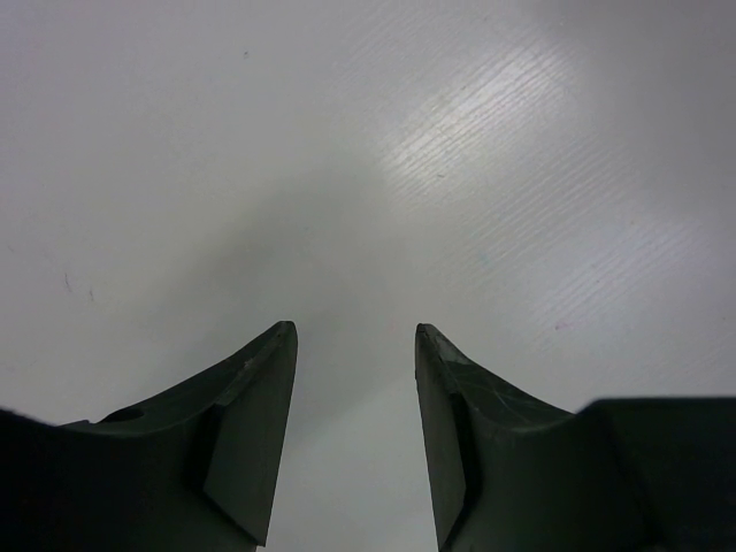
distance from camera to the surface at <14, 265>?
A: 524 mm
B: 280 mm
=> B
Estimate the camera's range to the surface at <526, 337>.
A: 291 mm
B: 580 mm
=> A
Depth reading at the surface at <652, 369>?
A: 296 mm
B: 166 mm
=> A
Estimate the camera's range to the surface at <148, 355>.
A: 83 mm
B: 156 mm
C: 45 mm
D: 292 mm
=> D
Estimate how far from the lens the surface at <247, 324> is.
A: 174 mm
B: 288 mm
C: 478 mm
=> B
Now find how far the surface at <29, 188> is from the surface at <526, 337>.
A: 832 mm
B: 323 mm
C: 519 mm
=> B
